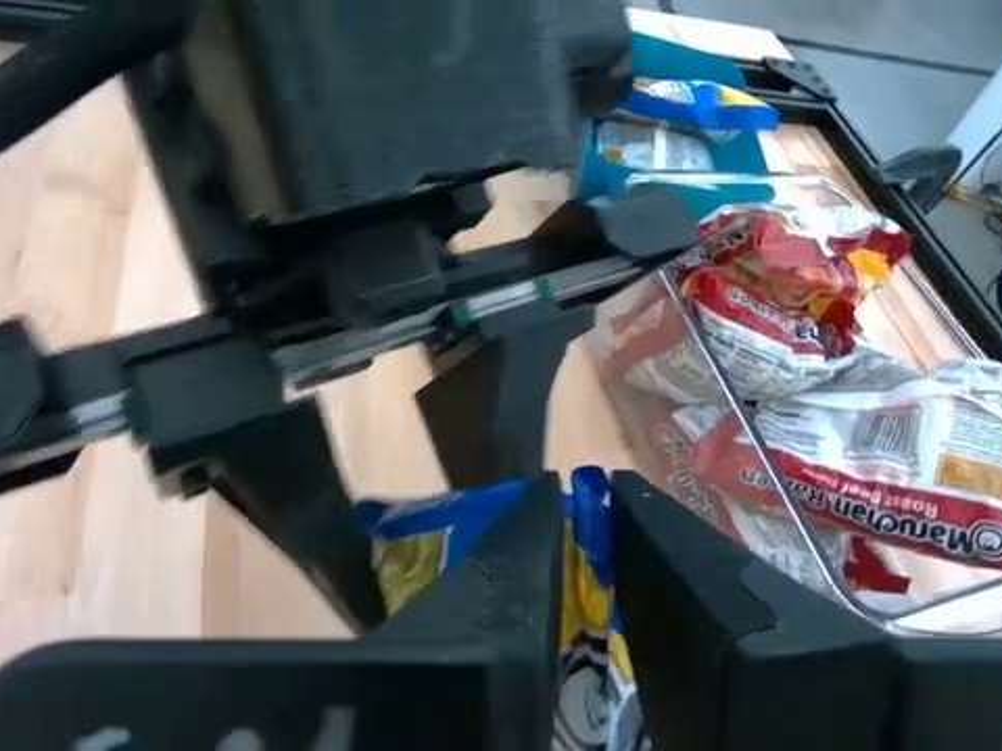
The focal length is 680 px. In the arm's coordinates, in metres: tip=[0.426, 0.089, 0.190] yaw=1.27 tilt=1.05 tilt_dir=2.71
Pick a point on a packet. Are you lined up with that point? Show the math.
Packet: pixel (583, 501)
Spot straight below the gripper: (441, 741)
Error right in the picture ≈ -0.005 m (measured parallel to the ground, though from here the point appears right of the landing spot)
Error up in the picture ≈ -0.006 m (measured parallel to the ground, though from here the point appears above the landing spot)
Picture right, in the arm's axes = (cos(yaw), sin(yaw)) = (cos(1.27), sin(1.27)) = (0.296, 0.955)
Picture up, in the arm's axes = (-sin(yaw), cos(yaw)) = (-0.955, 0.296)
Move = error right * picture right + error up * picture up = -0.005 * (0.296, 0.955) + (-0.006) * (-0.955, 0.296) = (0.004, -0.007) m
Goal = tip + move = (0.426, 0.089) + (0.004, -0.007) = (0.430, 0.082) m
Length of the move = sqrt(0.004^2 + (-0.007)^2) = 0.008 m
Lined up (within 0.02 m)? 0.008 < 0.02, so yes
